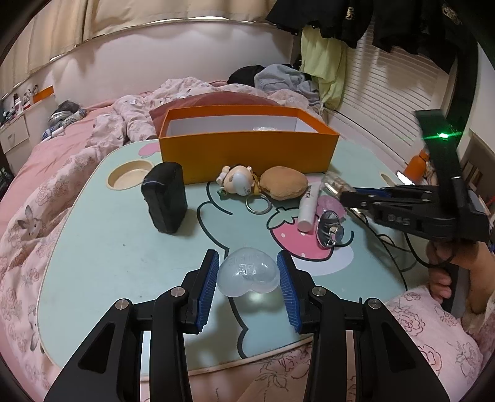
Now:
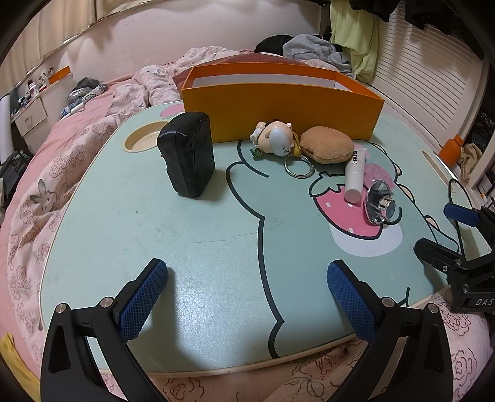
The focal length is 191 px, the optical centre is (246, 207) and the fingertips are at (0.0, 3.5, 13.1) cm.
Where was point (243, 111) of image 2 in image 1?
[211, 155]
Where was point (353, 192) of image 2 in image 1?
[304, 223]
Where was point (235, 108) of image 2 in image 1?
[203, 155]
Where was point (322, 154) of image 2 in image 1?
[277, 192]
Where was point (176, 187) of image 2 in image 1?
[157, 225]
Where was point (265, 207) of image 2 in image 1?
[229, 240]
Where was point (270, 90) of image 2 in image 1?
[233, 138]
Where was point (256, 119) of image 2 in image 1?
[222, 162]
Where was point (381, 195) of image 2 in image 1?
[331, 223]
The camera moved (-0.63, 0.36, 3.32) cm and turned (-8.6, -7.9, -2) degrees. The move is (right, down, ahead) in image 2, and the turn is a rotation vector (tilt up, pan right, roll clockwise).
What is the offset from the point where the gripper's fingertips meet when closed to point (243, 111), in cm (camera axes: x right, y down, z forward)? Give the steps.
Match in image 1: (211, 155)
Lens distortion: too large to triangulate
Depth by eye: about 16.9 cm
Right of the camera: about -0.3 cm
Down from the camera: about -9.3 cm
From the fingertips = (right, down, depth) - fingertips = (-0.3, -9.3, 16.9) - (0.0, 3.5, 13.1) = (-0.3, -12.8, 3.8) cm
Would the fingertips close on that exact spot? no
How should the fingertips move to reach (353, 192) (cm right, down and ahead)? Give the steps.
Match in image 1: (304, 223)
Lens distortion: too large to triangulate
Depth by eye: about 13.8 cm
Right of the camera: about 8.7 cm
Down from the camera: about -1.2 cm
From the fingertips = (right, down, depth) - fingertips = (8.7, -1.2, 13.8) - (0.0, 3.5, 13.1) = (8.7, -4.7, 0.7) cm
Would the fingertips close on that exact spot? no
